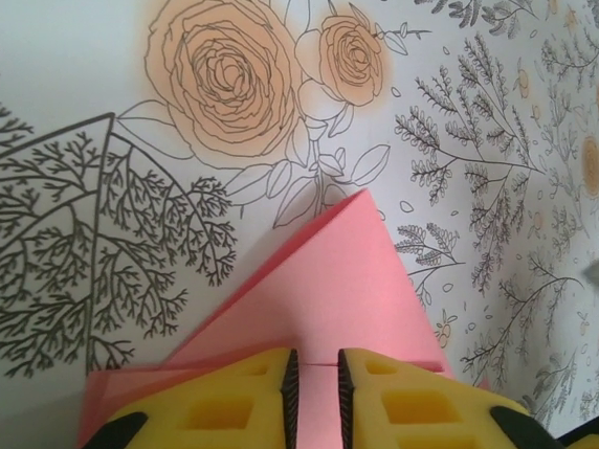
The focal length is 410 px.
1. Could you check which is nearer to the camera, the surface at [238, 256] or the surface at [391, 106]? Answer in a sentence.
Between the surface at [391, 106] and the surface at [238, 256], the nearer to the camera turns out to be the surface at [238, 256].
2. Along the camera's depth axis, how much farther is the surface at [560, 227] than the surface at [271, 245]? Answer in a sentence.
The surface at [560, 227] sits deeper in the scene than the surface at [271, 245], by 119 mm.
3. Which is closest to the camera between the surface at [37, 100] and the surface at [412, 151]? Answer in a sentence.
In the depth comparison of the surface at [37, 100] and the surface at [412, 151], the closer one is the surface at [37, 100].
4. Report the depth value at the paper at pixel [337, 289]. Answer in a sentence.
The camera sees the paper at pixel [337, 289] at a depth of 109 mm.
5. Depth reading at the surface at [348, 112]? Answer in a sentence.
The distance between the lens and the surface at [348, 112] is 115 mm.
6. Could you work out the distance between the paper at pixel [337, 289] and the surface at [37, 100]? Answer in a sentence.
Taking depth into account, the paper at pixel [337, 289] and the surface at [37, 100] are 78 mm apart.
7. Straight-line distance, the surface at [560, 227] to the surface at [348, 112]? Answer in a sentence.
The vector from the surface at [560, 227] to the surface at [348, 112] has a length of 168 mm.
